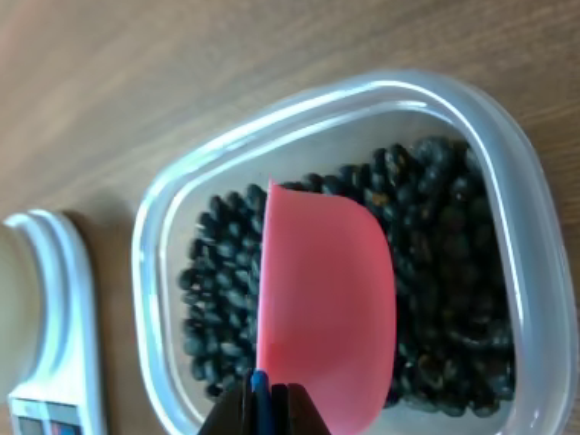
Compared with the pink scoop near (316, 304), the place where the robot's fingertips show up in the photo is lower.
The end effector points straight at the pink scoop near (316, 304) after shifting 12 mm right and 3 mm up.
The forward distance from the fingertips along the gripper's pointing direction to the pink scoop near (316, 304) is 31 mm.
